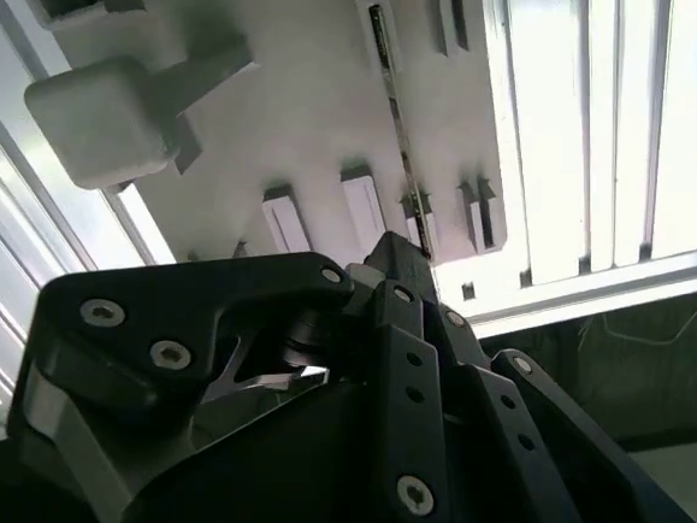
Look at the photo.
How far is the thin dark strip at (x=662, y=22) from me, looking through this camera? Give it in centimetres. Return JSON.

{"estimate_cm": 24}

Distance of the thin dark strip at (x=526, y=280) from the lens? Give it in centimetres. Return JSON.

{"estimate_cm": 33}

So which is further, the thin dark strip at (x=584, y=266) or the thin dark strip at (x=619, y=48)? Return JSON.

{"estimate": "thin dark strip at (x=584, y=266)"}

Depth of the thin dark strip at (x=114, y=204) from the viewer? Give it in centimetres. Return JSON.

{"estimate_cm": 29}

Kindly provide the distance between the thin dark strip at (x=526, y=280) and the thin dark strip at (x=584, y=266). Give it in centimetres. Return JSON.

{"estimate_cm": 4}

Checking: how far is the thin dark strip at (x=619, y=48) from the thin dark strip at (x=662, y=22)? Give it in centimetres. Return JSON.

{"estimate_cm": 2}

